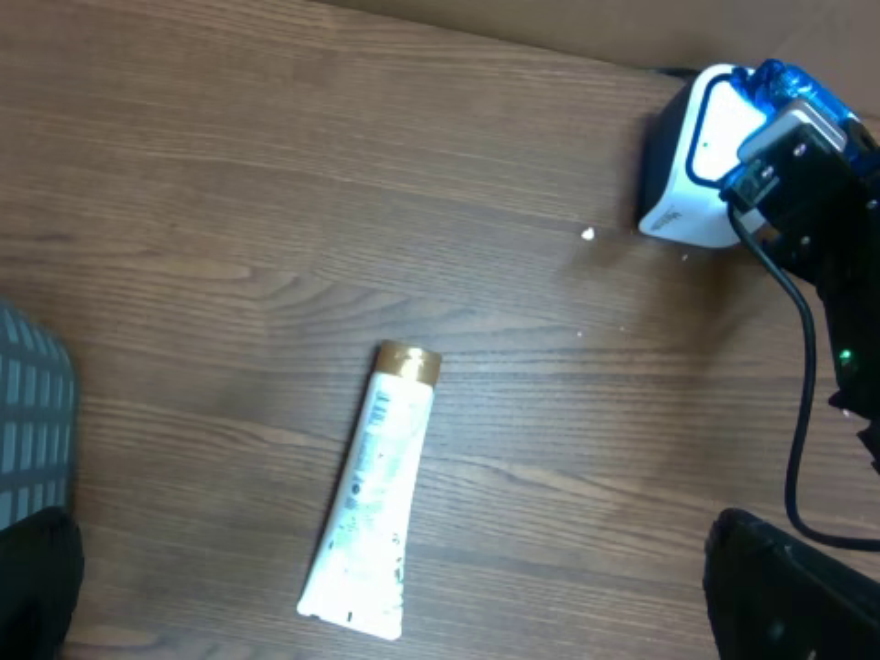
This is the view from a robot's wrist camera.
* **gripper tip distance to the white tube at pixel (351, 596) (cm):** 37
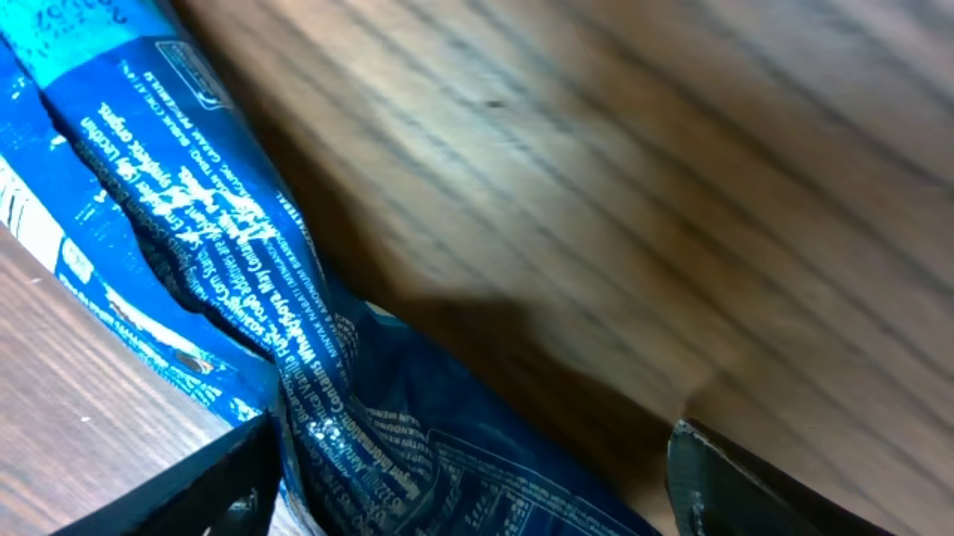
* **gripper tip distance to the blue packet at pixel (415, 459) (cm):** 1
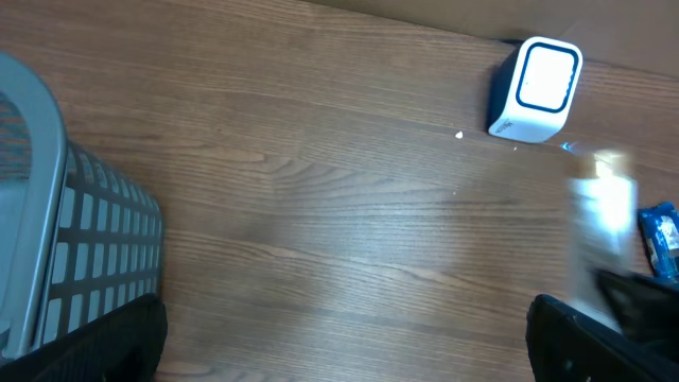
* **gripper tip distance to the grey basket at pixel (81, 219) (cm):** 23
